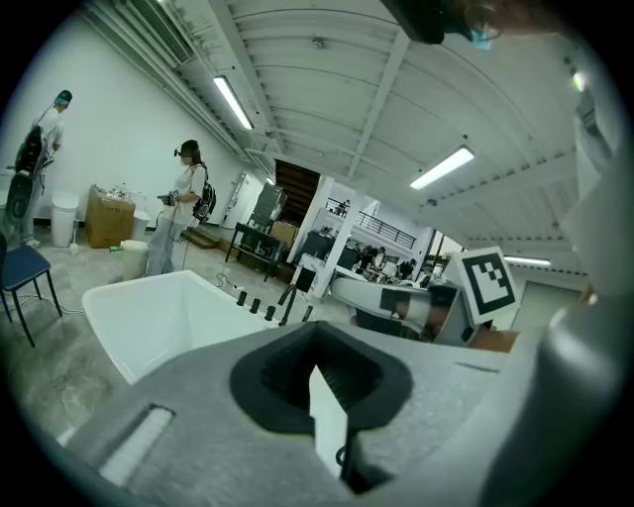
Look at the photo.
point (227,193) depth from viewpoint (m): 4.3
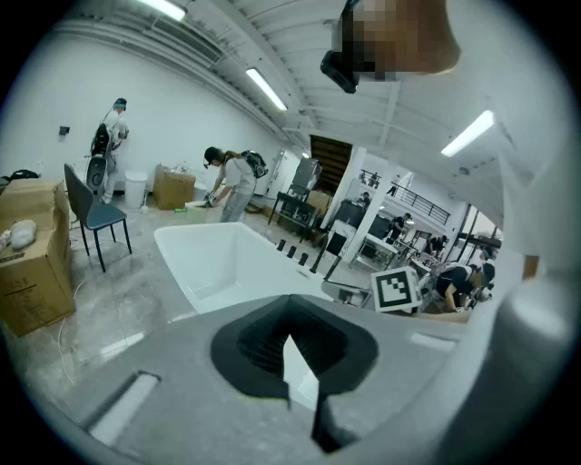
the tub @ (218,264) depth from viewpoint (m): 1.0
